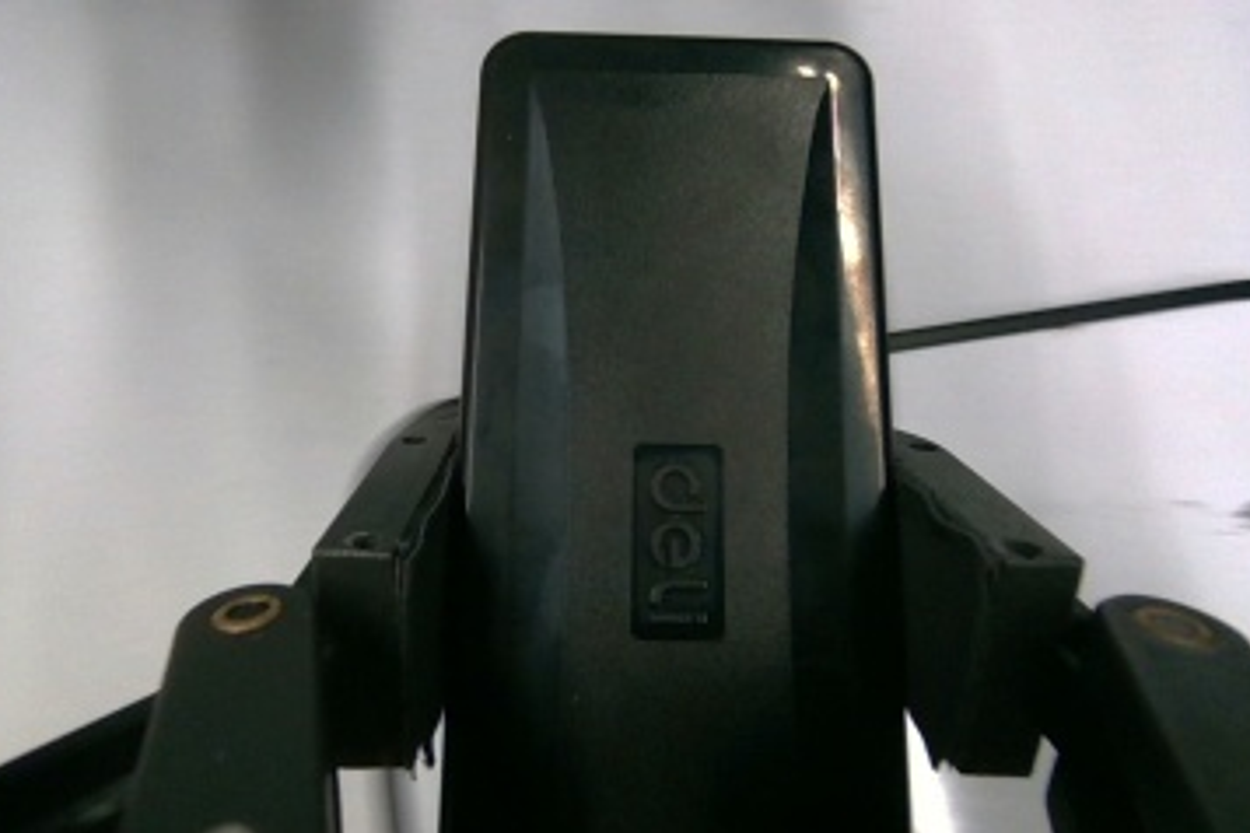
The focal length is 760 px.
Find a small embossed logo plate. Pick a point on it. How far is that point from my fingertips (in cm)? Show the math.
Where the fingertips would meet: pixel (640, 464), depth ≈ 11.2 cm
Small embossed logo plate: pixel (677, 470), depth ≈ 7.7 cm
Ahead = object depth − fingertip depth = 7.7 − 11.2 = -3.5 cm
Right of the fingertips ≈ 0.1 cm
Down from the fingertips ≈ -0.1 cm
Total distance = √(ahead² + right² + down²) = √((-3.5)² + 0.1² + (-0.1)²) = 3.5 cm
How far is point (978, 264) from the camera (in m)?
0.127
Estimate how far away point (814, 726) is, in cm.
7.4
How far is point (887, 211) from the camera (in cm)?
12.8
